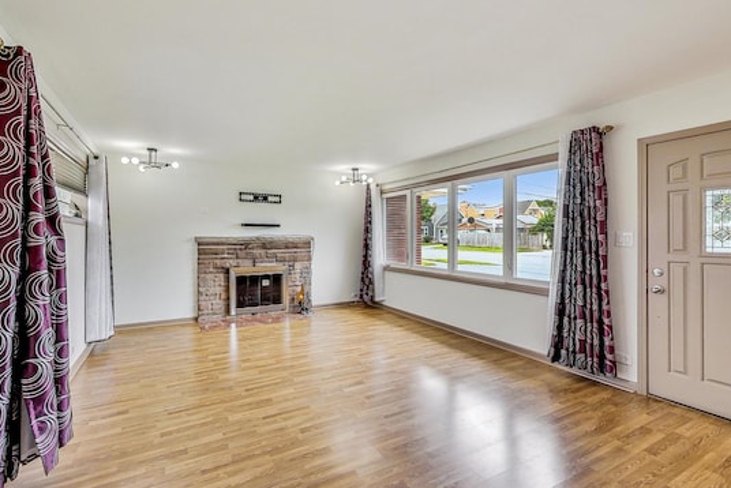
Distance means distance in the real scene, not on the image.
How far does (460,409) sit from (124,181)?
16.5 ft

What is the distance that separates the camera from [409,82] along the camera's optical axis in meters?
2.69

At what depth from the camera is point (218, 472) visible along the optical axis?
6.40ft

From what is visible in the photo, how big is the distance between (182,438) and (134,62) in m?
2.48

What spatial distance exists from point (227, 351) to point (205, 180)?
2.74 m

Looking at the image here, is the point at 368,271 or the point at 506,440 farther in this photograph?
the point at 368,271

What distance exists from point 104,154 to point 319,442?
14.2ft

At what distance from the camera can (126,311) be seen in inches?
190

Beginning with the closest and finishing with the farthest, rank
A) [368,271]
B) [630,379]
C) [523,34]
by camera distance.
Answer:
[523,34] < [630,379] < [368,271]

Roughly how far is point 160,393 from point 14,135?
7.33ft

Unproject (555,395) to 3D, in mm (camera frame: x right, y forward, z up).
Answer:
(1537, 3062, -1246)

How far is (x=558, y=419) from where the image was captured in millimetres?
2678

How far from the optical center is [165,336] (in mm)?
4529

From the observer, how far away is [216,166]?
5.45 m

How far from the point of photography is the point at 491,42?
2.17 metres

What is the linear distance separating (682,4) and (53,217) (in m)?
3.35

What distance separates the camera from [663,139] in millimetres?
3002

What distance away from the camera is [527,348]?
4015 millimetres

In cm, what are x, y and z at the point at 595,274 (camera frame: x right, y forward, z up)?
(198, 330, -27)

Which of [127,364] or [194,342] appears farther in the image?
[194,342]

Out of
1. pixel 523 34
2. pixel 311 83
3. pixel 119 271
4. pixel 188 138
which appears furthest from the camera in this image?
pixel 119 271

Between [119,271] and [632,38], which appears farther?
[119,271]

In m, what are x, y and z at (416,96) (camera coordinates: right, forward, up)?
(0.40, 2.95, 1.19)
